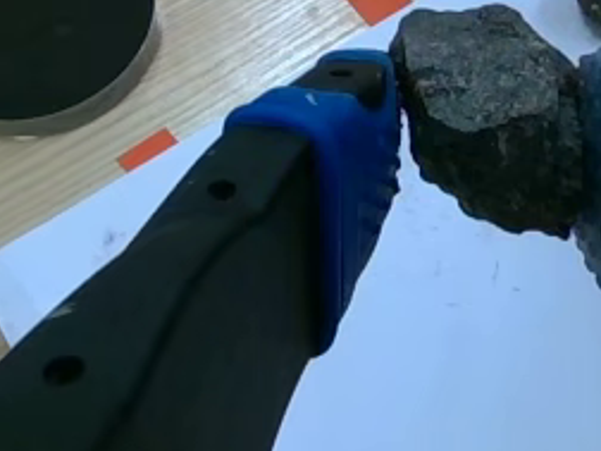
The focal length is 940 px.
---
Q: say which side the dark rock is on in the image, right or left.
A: Right
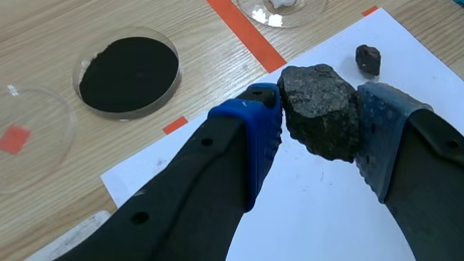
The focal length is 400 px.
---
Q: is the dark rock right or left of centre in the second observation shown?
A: Right
